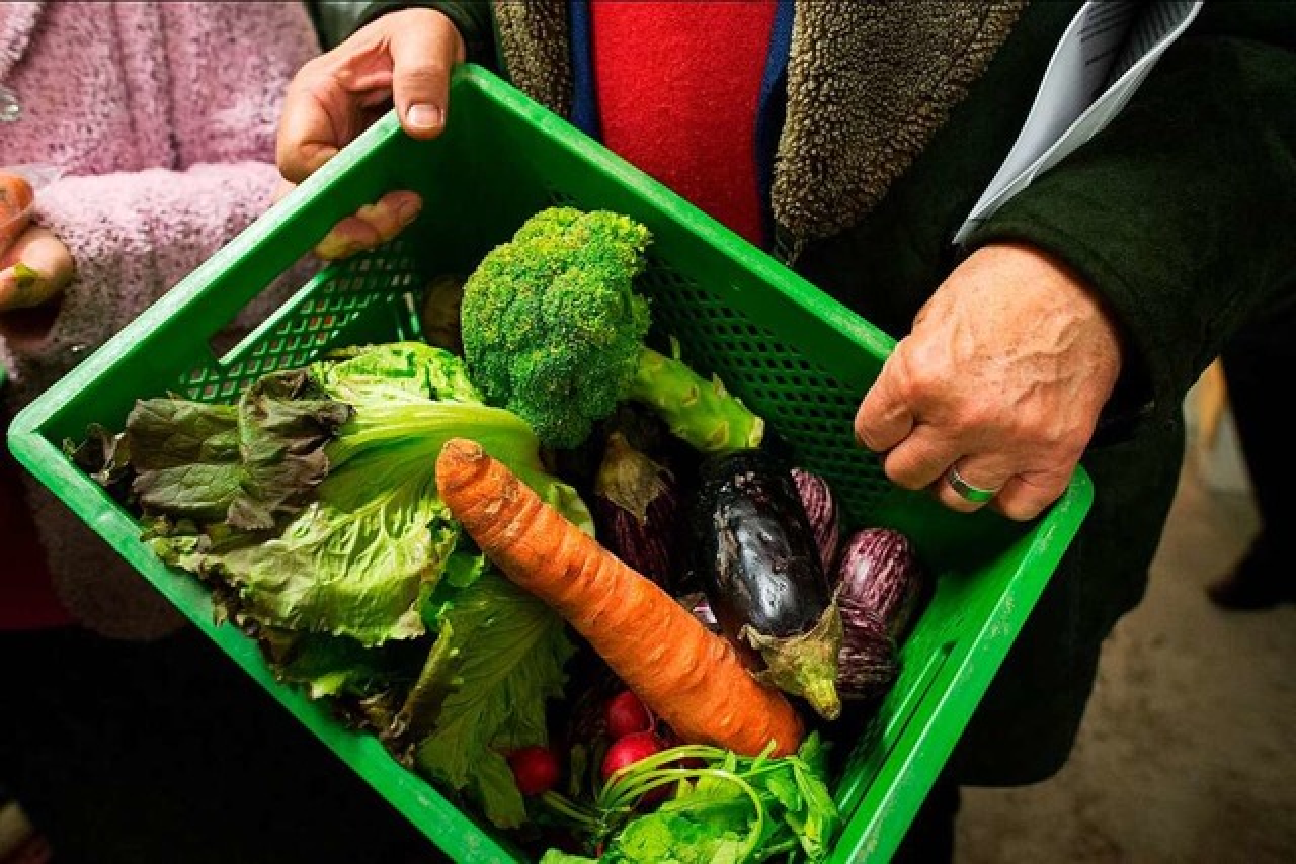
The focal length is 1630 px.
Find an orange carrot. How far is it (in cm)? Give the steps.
Position in the image: (616, 610)
Edge pixels: (438, 460), (794, 751)
Size in the image = √((794 − 438)² + (751 − 460)²) = 460 px
Real size ≈ 23.7 cm
Distance from the camera = focal length × real size ÷ size in the image = 1630 × 23.7 ÷ 460 = 84.0 cm
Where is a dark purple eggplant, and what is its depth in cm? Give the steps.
Position in the image: (766, 573)
Edge pixels: (721, 456), (829, 719)
Size in the image = √((829 − 721)² + (719 − 456)²) = 284 px
Real size ≈ 14.8 cm
Distance from the camera = focal length × real size ÷ size in the image = 1630 × 14.8 ÷ 284 = 84.9 cm
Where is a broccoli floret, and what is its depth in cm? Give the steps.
Position in the image: (584, 336)
Edge pixels: (484, 257), (740, 448)
Size in the image = √((740 − 484)² + (448 − 257)²) = 319 px
Real size ≈ 16.7 cm
Distance from the camera = focal length × real size ÷ size in the image = 1630 × 16.7 ÷ 319 = 85.3 cm
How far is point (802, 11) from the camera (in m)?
0.822
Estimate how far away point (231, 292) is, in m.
0.844
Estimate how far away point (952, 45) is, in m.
0.838
